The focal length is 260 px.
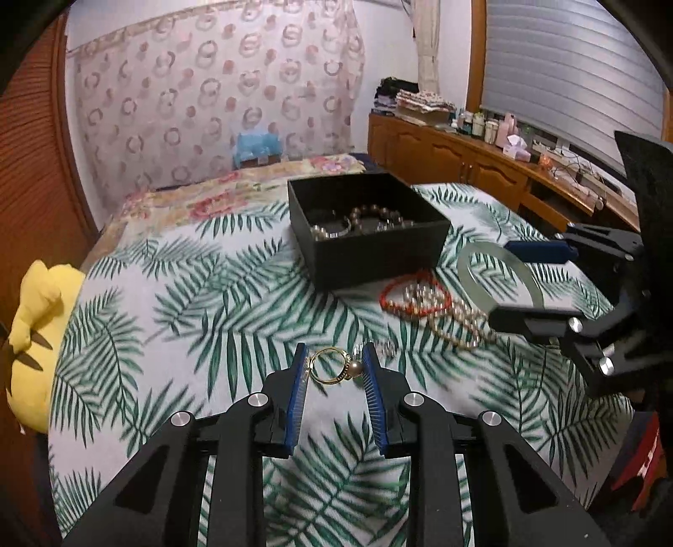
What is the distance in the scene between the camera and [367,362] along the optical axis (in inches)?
4.26

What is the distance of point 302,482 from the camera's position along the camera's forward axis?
11.8 centimetres

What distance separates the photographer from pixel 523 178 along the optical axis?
938 mm

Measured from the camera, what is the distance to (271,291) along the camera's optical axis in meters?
0.226

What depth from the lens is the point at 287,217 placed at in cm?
32.0

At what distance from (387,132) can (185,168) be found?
1634 mm

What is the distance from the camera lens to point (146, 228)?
856 millimetres

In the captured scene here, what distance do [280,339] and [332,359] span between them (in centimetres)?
4.3

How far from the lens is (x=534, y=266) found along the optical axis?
0.269 meters

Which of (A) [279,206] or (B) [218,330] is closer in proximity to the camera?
(B) [218,330]

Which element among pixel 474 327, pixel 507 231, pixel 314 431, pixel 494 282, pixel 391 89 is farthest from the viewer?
pixel 391 89

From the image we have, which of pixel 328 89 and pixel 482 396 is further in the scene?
pixel 328 89

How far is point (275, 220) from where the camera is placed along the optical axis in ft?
1.029

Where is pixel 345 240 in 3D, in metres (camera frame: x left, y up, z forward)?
(-0.007, 0.034, 0.192)

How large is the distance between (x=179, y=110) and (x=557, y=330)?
7.114ft

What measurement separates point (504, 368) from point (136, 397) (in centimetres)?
29.2

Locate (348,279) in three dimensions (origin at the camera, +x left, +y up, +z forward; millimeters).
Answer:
(-11, 6, 224)
